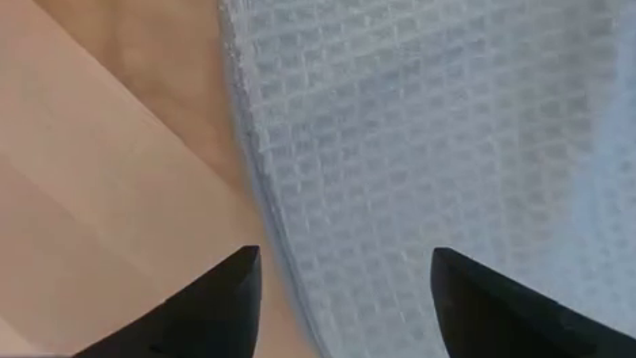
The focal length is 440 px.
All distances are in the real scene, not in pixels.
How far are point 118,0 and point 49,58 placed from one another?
0.030 metres

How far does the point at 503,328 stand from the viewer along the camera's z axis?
7.3 cm

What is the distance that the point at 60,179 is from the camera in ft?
0.493

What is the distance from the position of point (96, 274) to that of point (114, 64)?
0.075m

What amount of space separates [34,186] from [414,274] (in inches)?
5.50

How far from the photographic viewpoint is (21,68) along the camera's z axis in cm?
14.5

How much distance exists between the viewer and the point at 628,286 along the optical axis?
178mm

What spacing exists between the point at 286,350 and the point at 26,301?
9.7cm

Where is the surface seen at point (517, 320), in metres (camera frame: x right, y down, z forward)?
(0.031, 0.022, 0.069)

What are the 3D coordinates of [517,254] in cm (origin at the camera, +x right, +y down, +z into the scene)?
(7.6, 2.9, 16.8)

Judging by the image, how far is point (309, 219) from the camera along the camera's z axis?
0.521 feet

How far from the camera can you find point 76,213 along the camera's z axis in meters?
0.153

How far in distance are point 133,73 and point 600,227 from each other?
183mm

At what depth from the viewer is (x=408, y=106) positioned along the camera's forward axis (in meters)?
0.155

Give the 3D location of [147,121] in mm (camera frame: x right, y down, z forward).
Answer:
(-59, -20, 150)

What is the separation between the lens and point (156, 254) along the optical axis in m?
0.157

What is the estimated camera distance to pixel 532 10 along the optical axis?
151mm

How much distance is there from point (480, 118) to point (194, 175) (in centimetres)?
10.3
